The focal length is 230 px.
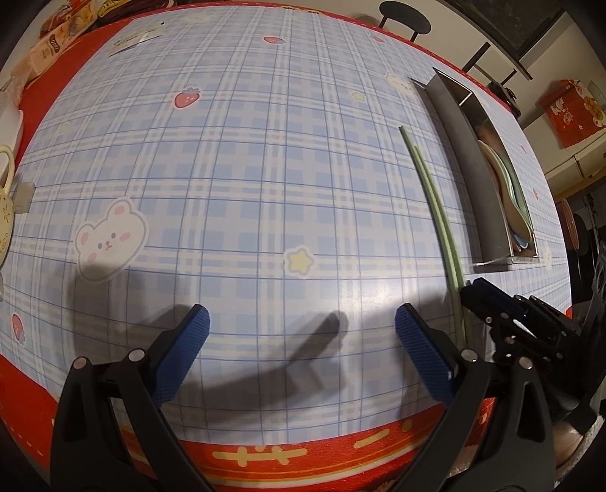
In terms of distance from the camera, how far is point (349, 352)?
137 millimetres

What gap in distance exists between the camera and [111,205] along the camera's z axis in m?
0.125

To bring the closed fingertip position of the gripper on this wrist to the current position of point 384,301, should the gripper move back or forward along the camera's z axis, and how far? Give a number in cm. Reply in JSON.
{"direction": "forward", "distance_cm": 2.2}

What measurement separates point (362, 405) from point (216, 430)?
0.323ft

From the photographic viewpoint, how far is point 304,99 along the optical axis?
190mm

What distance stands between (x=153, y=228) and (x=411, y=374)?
209 mm

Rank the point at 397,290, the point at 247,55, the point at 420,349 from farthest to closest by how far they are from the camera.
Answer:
1. the point at 247,55
2. the point at 397,290
3. the point at 420,349

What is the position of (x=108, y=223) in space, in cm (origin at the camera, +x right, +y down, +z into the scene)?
(-13.6, -1.4, 12.1)

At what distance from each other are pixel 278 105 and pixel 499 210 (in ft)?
0.762

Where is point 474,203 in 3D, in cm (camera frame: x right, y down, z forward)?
(18.8, -4.4, 20.4)

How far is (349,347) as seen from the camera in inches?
5.42

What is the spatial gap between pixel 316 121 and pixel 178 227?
0.142 metres

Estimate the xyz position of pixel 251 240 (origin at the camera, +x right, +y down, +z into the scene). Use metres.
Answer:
(-0.032, -0.001, 0.143)

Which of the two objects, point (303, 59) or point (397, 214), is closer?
point (397, 214)

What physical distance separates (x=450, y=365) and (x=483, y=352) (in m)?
0.177

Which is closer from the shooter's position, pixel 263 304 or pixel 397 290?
pixel 263 304

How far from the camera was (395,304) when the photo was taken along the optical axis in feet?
0.504

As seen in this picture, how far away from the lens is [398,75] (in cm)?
25.5

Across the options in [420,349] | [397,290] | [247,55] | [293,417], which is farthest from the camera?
[247,55]

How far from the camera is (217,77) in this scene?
178 mm

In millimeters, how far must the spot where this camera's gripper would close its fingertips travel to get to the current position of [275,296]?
18

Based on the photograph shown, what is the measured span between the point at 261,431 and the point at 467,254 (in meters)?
0.227

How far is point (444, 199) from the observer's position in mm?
196

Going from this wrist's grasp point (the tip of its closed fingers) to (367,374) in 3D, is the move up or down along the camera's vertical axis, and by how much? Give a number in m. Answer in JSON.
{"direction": "down", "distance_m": 0.054}

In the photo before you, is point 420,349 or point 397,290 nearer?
point 420,349

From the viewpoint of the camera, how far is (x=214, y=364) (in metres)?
0.117

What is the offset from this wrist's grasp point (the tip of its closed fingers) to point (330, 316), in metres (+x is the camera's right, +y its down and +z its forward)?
(0.017, 0.012, 0.010)
